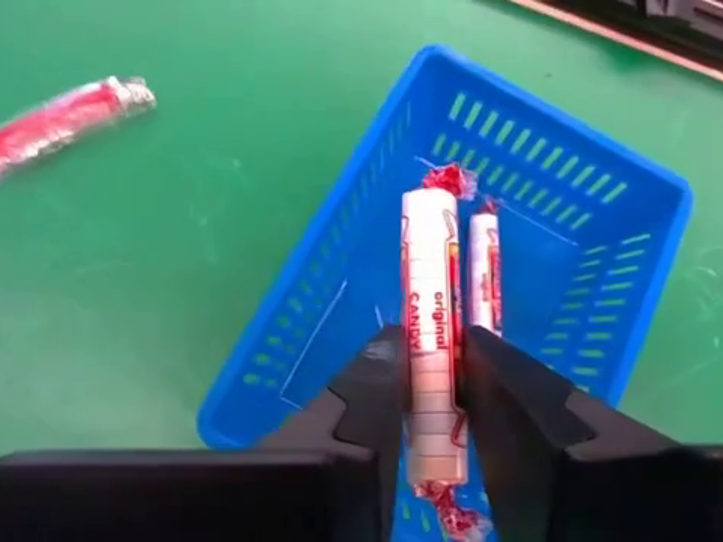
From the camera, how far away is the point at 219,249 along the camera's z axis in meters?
0.220

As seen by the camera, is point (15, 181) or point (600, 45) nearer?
point (15, 181)

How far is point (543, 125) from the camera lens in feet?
0.593

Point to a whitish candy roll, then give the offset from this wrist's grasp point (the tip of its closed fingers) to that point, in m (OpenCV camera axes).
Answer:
[427, 325], offset (-0.005, -0.007, -0.007)

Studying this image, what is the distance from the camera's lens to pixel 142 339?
0.690 ft

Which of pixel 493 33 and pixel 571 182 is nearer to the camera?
pixel 571 182

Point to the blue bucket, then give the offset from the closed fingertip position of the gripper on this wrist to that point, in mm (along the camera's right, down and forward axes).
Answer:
(339, 301), offset (-28, -5, 106)

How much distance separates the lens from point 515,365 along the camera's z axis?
82 mm

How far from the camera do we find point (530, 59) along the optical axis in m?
0.249

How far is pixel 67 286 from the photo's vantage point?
0.699 ft

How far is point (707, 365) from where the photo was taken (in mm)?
221

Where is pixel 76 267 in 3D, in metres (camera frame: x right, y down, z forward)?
(-0.120, -0.002, 0.215)

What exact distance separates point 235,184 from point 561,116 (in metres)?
0.141

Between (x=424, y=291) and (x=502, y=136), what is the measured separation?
4.68 inches

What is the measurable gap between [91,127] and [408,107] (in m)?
0.145

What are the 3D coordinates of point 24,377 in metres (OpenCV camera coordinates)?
(-0.134, 0.042, 0.205)

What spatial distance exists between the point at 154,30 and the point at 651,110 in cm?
25.4

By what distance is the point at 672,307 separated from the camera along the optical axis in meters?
0.226
